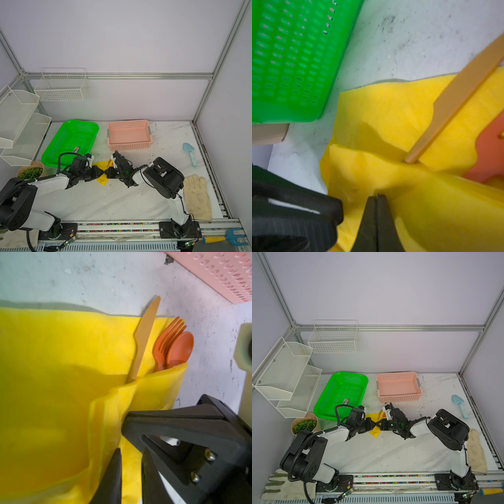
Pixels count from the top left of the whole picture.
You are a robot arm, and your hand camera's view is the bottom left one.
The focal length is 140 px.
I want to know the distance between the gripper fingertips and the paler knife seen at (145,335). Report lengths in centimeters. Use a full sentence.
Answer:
The paler knife seen at (145,335) lies roughly 9.5 cm from the fingertips.
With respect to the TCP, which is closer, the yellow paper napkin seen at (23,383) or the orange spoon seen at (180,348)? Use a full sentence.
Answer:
Of the yellow paper napkin seen at (23,383) and the orange spoon seen at (180,348), the one with less distance to the fingertips is the yellow paper napkin.
